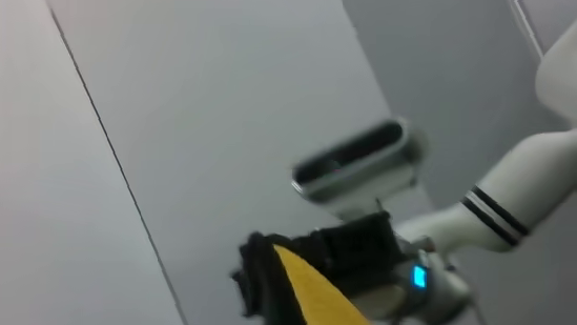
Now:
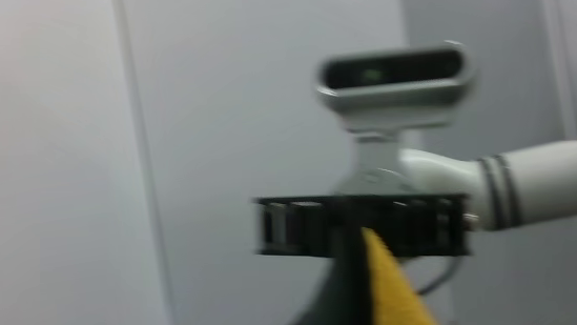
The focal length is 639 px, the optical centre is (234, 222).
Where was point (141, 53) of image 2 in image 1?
[106, 137]
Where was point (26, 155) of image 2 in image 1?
[22, 271]
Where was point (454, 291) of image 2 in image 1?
[469, 273]
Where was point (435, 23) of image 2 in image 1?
[371, 27]
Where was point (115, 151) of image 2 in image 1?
[107, 238]
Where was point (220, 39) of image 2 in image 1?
[175, 102]
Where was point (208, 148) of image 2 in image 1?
[195, 206]
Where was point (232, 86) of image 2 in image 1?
[200, 142]
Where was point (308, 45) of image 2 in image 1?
[258, 84]
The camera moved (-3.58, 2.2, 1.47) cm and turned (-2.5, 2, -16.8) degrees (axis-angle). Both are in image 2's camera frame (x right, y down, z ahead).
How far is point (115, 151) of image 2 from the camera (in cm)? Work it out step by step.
Match in image 1: (107, 238)
Lens distortion: small
Corrected for the turn = (107, 238) rotated by (2.5, -2, 16.8) degrees = (89, 170)
Disparity in x = 89 - 115 = -26 px
Pixels from centre = 89 - 234 = -145 px
Depth = (focal length * move right - pixels from centre * move ahead) / disparity = (639 * (-3.58) - (-145) * 1.47) / (-26) = (-2287.62 - (-213.15)) / (-26) = -2074.47 / (-26) = 79.8 cm
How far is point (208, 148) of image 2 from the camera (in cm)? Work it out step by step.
Match in image 1: (195, 206)
Lens distortion: small
Corrected for the turn = (195, 206) rotated by (2.5, -2, 16.8) degrees = (183, 164)
Disparity in x = 183 - 208 = -25 px
Pixels from centre = 183 - 234 = -51 px
Depth = (focal length * move right - pixels from centre * move ahead) / disparity = (639 * (-3.58) - (-51) * 1.47) / (-25) = (-2287.62 - (-74.97)) / (-25) = -2212.65 / (-25) = 88.5 cm
